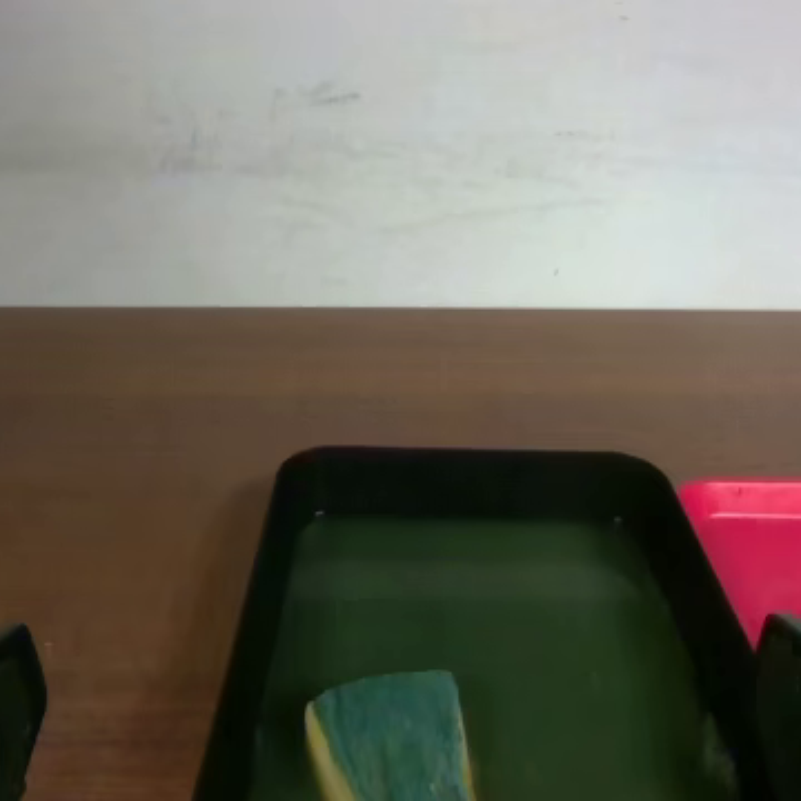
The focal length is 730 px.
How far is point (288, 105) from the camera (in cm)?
55.7
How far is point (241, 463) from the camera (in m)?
0.427
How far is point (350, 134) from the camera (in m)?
0.569
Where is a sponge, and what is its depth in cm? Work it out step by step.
Position in the image: (383, 722)
Endpoints: (309, 754), (463, 732)
Size in pixels = sqrt((463 - 309)**2 + (754 - 732)**2) = 156 px
Physical size ~ 5.2 cm
Distance from the camera = focal length * physical size / size in pixels = 730 * 5.2 / 156 = 24.3 cm
